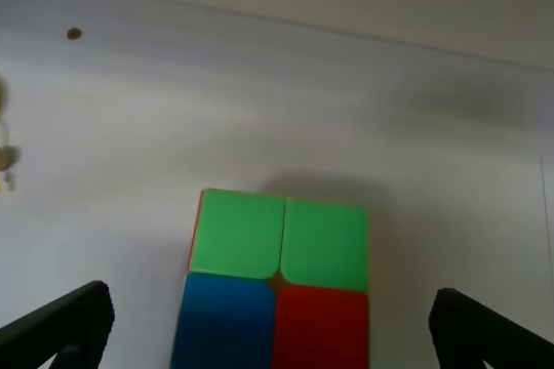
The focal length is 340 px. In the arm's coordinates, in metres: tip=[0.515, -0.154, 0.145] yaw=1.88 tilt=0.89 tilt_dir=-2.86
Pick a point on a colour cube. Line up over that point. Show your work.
Colour cube: pixel (279, 276)
Going straight down, the gripper lands at: (273, 290)
Offset right in the picture ≈ 0.001 m
Offset up in the picture ≈ 0.004 m
Picture right, in the arm's axes = (cos(yaw), sin(yaw)) = (cos(1.88), sin(1.88)) = (-0.304, 0.953)
Picture up, in the arm's axes = (-sin(yaw), cos(yaw)) = (-0.953, -0.304)
Move = offset right × picture right + offset up × picture up = 0.001 × (-0.304, 0.953) + 0.004 × (-0.953, -0.304) = (-0.004, 0.000) m
Target = tip + move = (0.515, -0.154) + (-0.004, 0.000) = (0.511, -0.154) m
Length of the move = √((-0.004)² + 0.000²) = 0.004 m
Lined up before the move (within 0.02 m)? 0.004 < 0.02, so yes
